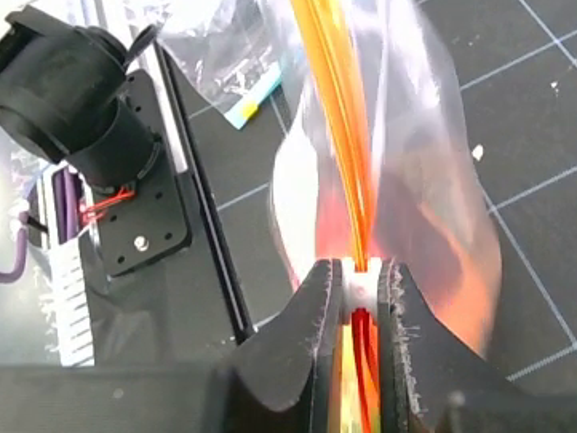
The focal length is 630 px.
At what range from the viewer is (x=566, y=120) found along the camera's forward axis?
1.346 feet

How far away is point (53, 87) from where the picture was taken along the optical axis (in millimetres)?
416

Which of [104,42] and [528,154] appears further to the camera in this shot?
[104,42]

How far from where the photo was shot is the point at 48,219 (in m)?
0.542

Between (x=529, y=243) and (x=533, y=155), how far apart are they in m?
0.066

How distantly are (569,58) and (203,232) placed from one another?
11.73 inches

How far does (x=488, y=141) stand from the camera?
0.426m

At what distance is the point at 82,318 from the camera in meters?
0.478

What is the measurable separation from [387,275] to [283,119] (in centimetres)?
38.8

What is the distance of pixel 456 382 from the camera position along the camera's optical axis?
7.5 centimetres

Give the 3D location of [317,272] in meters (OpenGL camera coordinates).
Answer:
(0.006, -0.012, -0.131)

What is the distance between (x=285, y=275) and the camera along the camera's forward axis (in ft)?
1.433

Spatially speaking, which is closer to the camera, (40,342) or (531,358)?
(531,358)

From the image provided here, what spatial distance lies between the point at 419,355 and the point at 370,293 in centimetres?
5.2

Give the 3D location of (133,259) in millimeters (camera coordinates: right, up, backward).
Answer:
(-112, -31, -479)

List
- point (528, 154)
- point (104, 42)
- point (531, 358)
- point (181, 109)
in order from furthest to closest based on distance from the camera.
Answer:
1. point (181, 109)
2. point (104, 42)
3. point (528, 154)
4. point (531, 358)

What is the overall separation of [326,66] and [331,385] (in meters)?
0.072

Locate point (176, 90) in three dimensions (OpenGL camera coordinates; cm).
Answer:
(-9.7, 11.1, -56.6)

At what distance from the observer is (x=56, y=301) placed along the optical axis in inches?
19.50

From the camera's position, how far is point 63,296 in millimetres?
495

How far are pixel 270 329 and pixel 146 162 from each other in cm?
42.6

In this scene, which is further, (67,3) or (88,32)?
(67,3)

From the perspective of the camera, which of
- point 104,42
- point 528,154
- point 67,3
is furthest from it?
point 67,3
